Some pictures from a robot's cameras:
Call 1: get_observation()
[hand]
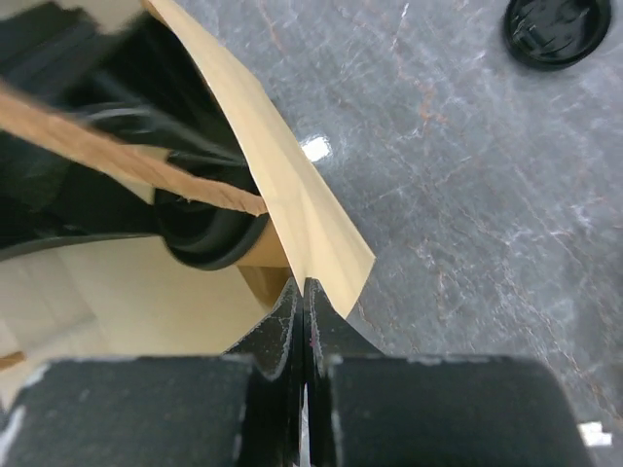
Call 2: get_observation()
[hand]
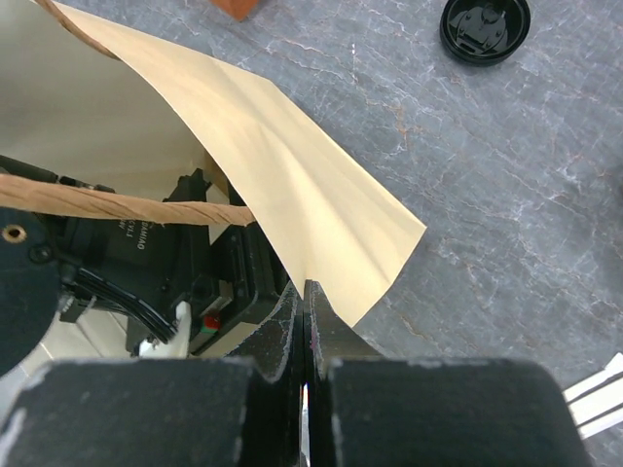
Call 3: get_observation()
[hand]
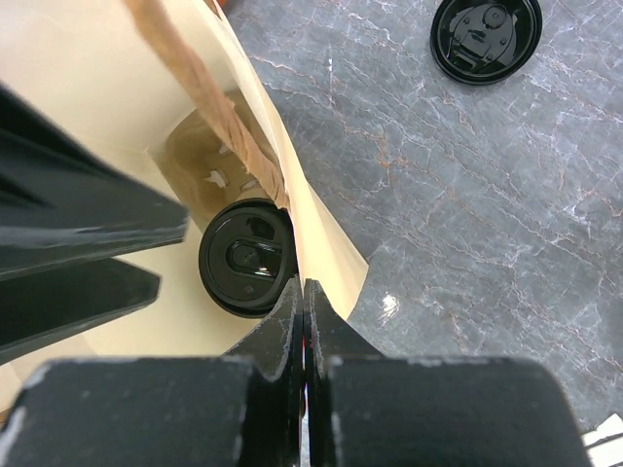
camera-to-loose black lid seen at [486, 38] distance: 345 millimeters
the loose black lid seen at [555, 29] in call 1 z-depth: 363 millimeters
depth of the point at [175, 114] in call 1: 142 millimeters
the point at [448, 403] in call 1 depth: 32 millimeters
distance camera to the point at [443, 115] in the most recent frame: 365 millimeters
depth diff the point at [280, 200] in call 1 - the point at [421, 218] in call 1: -233 millimeters
